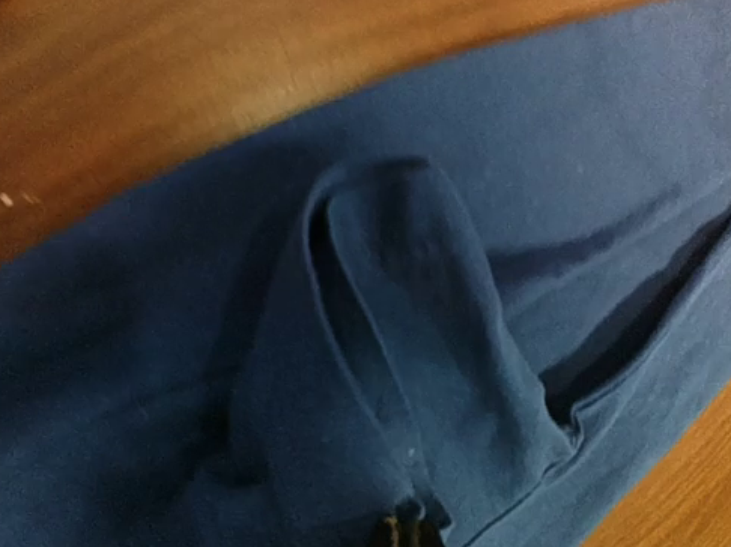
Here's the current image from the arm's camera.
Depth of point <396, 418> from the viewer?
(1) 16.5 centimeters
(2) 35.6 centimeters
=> 1
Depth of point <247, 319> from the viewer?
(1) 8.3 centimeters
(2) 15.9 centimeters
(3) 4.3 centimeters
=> 2
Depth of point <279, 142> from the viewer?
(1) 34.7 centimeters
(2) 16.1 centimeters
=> 2
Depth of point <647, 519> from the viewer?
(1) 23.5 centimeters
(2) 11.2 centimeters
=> 1
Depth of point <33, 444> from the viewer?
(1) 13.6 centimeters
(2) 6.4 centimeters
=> 1
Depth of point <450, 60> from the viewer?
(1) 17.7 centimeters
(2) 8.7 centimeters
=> 1
